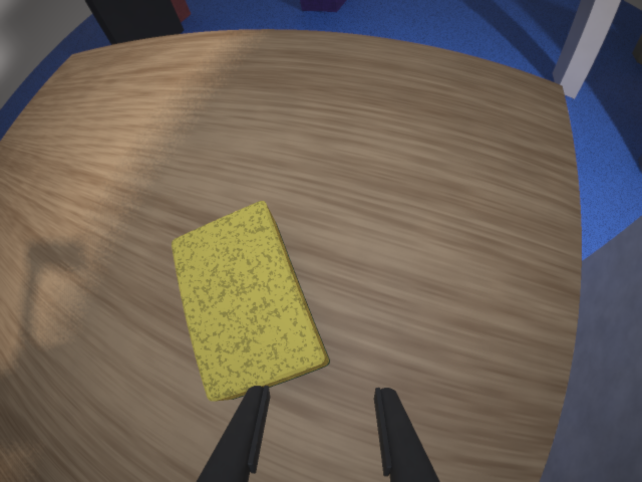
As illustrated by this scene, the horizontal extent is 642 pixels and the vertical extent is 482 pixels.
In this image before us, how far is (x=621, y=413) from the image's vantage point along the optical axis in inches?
11.21

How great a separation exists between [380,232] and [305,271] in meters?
0.060

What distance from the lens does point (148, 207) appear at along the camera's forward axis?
267 millimetres

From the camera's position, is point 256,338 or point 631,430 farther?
point 631,430

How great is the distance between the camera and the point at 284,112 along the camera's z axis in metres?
0.293

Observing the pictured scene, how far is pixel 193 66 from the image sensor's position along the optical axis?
0.360m

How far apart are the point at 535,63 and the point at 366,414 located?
1895 mm

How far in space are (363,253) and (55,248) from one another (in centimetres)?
32.1

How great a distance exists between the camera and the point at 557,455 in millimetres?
394

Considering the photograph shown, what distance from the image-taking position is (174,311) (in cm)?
22.2

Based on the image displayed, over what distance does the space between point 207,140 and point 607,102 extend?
196.0 cm

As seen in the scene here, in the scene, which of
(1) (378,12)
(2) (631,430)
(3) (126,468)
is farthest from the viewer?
(1) (378,12)

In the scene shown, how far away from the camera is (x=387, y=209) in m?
0.235

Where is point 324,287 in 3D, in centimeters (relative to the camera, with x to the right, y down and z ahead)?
(0.2, 3.2, 21.6)

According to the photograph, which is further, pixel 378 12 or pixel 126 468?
pixel 378 12

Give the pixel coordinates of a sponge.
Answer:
[245, 305]

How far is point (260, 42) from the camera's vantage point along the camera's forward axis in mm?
360

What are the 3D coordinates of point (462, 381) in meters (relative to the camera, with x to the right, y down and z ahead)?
(0.090, 0.089, 0.178)
